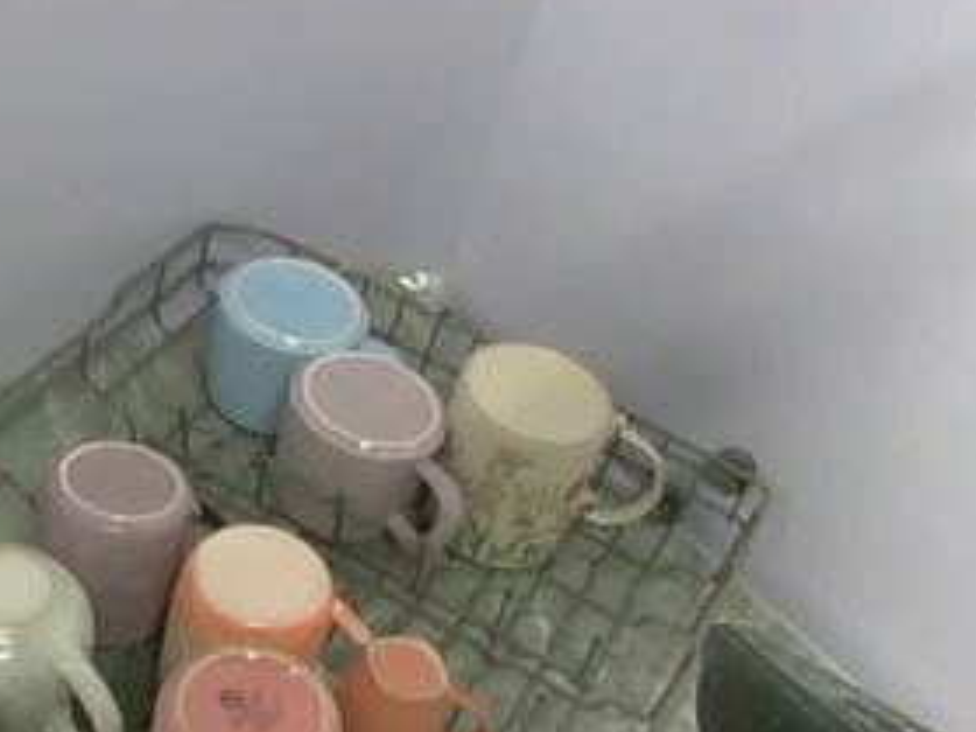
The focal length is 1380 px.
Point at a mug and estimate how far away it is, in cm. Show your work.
Position in the image: (536, 422)
Edges: (554, 351), (554, 551)
Span in the image = 551 - 351 = 200 px
True span ~ 13.0 cm
Distance = focal length * true span / span in the image = 1380 * 13.0 / 200 = 89.7 cm
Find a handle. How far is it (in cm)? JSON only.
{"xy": [599, 513], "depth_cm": 92.3}
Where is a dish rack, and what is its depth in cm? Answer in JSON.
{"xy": [578, 649], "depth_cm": 87.6}
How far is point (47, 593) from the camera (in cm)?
69.1
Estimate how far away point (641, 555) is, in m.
0.95
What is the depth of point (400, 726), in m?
0.70
